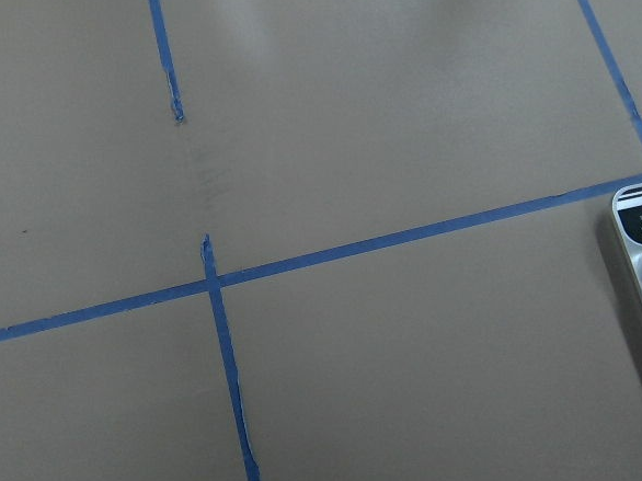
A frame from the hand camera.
Prompt: How far does the spot at pixel x=437, y=371 lie from the point of view of this shot? Roughly is fine.
Response: 41cm

Prompt: What's the distance from my viewpoint to the spot at pixel x=449, y=450? Roughly is fine.
Response: 39cm

Prompt: camera to the spot at pixel x=62, y=186 distance pls
Roughly is fine.
Response: 44cm

Prompt: Find the depth of the spot at pixel x=192, y=203. Roughly is fine.
Response: 43cm

Prompt: From this vantage point, how far off is the spot at pixel x=293, y=155? Roughly is fine.
Response: 45cm

